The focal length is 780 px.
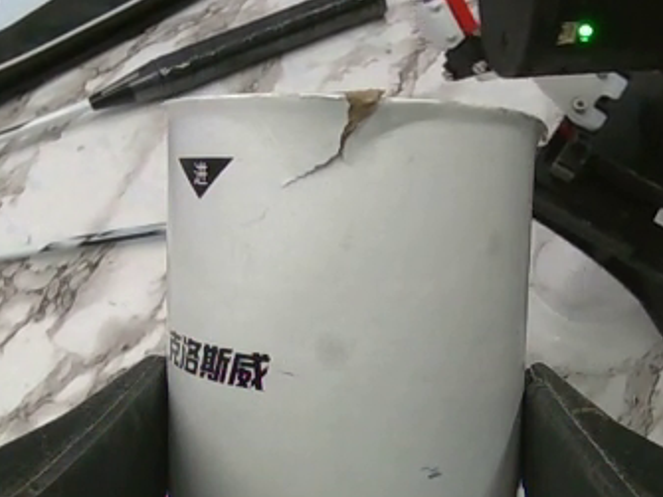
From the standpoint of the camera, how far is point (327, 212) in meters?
0.107

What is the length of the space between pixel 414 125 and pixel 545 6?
10.0 centimetres

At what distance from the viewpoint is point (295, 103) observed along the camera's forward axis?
0.352ft

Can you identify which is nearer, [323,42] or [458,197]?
[458,197]

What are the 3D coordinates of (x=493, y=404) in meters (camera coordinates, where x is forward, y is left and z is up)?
(0.118, -0.025, -0.024)

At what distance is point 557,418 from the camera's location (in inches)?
4.45

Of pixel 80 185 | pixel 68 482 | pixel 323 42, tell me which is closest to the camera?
pixel 68 482

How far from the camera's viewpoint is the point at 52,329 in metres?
0.438

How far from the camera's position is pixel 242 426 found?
0.114m

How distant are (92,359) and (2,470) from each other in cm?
34.3

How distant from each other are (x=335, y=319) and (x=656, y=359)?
1.051 ft

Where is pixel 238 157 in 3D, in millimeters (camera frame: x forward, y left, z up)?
(111, 13, 13)

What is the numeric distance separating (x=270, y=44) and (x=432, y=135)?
442 mm

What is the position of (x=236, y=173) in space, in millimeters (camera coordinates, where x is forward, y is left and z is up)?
(112, 13, 11)

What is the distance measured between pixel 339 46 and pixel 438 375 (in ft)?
1.504

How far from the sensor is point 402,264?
108 millimetres

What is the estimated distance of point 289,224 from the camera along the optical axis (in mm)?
109

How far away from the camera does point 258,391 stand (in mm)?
113

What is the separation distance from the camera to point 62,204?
19.28 inches

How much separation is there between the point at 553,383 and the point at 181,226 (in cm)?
6.6

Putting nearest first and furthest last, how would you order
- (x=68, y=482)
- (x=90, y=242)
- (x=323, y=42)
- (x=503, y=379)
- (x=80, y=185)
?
1. (x=68, y=482)
2. (x=503, y=379)
3. (x=90, y=242)
4. (x=80, y=185)
5. (x=323, y=42)

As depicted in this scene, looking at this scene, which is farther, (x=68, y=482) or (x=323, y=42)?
(x=323, y=42)
